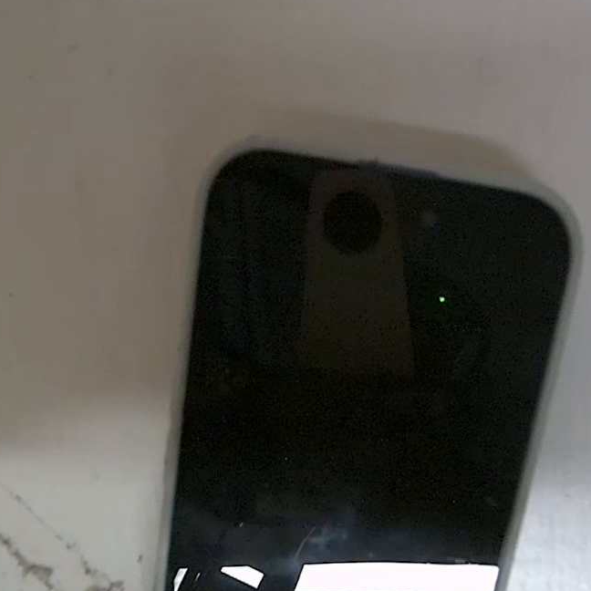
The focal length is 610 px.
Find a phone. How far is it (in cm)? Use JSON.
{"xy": [378, 301], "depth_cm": 12.2}
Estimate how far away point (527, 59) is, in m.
0.119
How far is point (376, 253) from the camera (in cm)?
12.0
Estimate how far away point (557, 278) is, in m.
0.117
